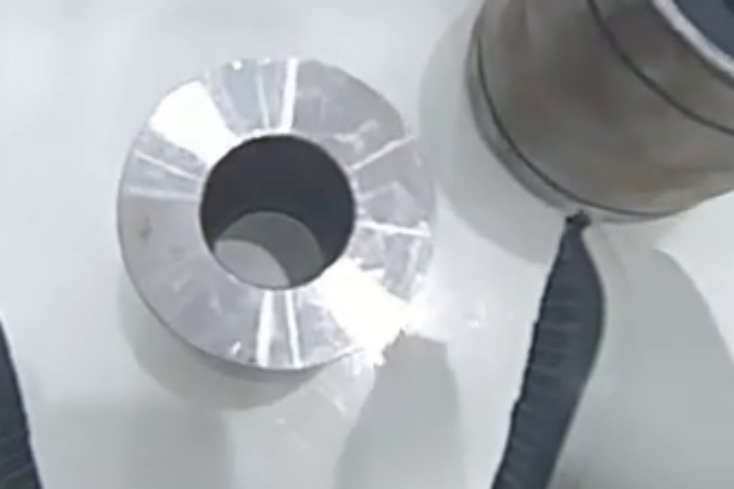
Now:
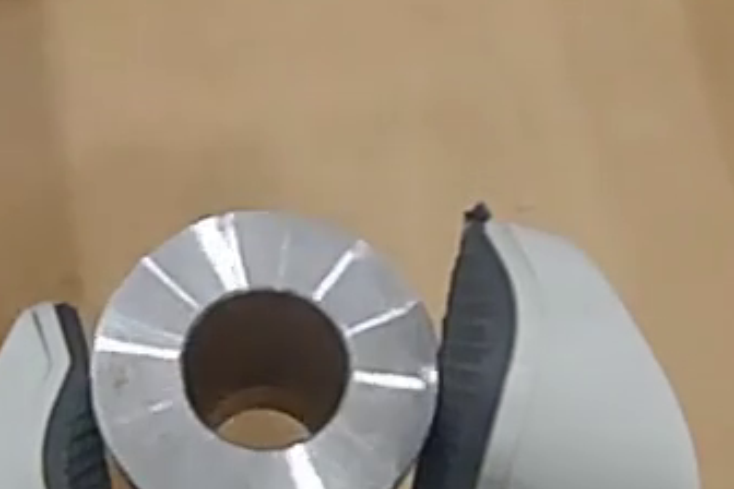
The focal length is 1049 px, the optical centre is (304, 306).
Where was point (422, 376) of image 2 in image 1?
moved
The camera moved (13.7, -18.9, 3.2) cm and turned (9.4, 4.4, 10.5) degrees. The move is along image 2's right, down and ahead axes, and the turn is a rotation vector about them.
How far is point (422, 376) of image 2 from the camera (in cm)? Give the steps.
Match in image 1: it moved, so can't triangulate
Depth: about 11.4 cm
